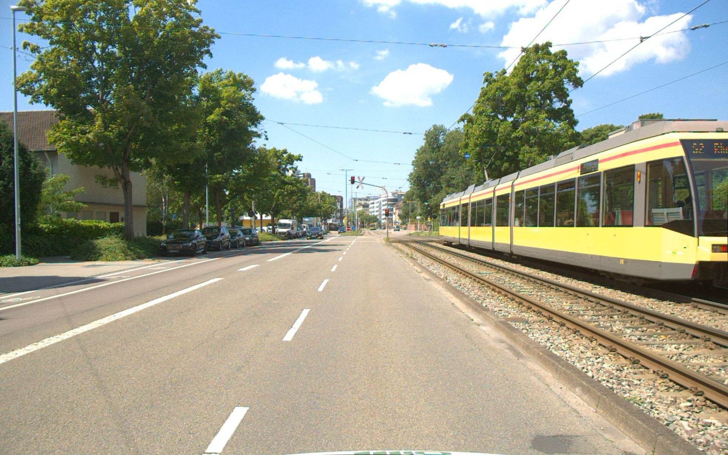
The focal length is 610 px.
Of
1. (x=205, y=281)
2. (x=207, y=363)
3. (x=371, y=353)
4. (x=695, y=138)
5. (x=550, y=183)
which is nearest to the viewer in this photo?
(x=207, y=363)

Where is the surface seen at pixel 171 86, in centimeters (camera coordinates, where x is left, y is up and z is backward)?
(1098, 723, -3391)

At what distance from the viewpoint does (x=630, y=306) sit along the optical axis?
35.2 feet

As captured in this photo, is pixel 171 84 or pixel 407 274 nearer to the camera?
pixel 407 274

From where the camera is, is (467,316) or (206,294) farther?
(206,294)

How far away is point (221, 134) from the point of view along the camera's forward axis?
4754 centimetres

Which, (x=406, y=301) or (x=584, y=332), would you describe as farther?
(x=406, y=301)

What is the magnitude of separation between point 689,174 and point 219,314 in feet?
40.0

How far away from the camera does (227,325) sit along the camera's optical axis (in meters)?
9.31

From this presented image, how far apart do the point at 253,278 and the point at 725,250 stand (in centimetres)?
1180

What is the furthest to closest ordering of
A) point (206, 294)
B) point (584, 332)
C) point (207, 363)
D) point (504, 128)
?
1. point (504, 128)
2. point (206, 294)
3. point (584, 332)
4. point (207, 363)

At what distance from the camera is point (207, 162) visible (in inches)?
1724

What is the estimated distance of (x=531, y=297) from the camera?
43.0 feet

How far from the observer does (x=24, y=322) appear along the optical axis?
395 inches

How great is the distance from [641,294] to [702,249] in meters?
2.54

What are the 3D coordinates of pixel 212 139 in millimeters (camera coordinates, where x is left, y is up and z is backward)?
(11327, 5758, -44053)

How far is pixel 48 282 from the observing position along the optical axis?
19700 millimetres

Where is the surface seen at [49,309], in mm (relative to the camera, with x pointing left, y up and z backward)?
(6186, -1576, -11828)

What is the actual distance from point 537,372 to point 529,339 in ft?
3.75

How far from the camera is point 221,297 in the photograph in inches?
502

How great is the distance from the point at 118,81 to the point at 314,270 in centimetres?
2213

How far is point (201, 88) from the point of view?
144 ft

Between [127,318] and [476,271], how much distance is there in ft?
42.2
